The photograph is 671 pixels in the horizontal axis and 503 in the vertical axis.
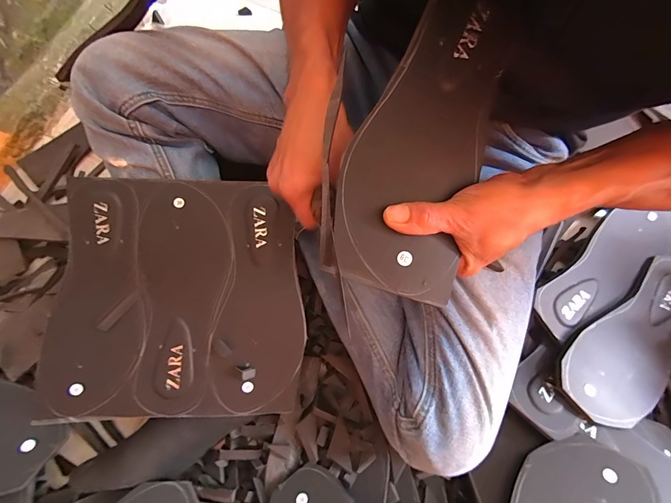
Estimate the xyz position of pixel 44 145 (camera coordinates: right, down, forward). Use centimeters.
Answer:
(-46.5, -17.0, 53.0)

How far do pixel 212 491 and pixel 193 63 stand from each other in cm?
46.3

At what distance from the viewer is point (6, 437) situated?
0.374 meters

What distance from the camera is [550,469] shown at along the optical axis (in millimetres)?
328

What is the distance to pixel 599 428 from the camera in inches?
14.03

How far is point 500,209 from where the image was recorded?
21.9cm

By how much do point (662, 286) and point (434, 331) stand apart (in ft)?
1.073

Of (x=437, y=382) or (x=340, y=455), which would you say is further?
(x=340, y=455)

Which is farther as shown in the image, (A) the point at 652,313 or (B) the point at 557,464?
(A) the point at 652,313

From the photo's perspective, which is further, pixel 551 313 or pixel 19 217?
pixel 19 217

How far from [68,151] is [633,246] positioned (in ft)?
2.692

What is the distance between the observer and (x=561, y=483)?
0.322m

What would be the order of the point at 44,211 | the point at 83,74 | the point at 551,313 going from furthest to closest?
the point at 44,211
the point at 551,313
the point at 83,74

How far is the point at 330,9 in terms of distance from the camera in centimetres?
26.9

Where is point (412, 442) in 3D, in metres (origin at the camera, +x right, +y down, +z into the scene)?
(0.070, 0.172, 0.302)

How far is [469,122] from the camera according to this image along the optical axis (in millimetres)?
244

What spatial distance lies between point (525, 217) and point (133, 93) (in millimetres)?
388

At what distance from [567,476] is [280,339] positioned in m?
0.316

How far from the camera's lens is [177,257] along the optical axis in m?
0.369

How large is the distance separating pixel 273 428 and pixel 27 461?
26.2 centimetres

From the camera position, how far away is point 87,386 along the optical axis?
0.356 metres

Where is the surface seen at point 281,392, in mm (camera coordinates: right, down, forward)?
(-58, 153, 365)

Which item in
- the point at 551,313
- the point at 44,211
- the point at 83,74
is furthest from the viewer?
the point at 44,211
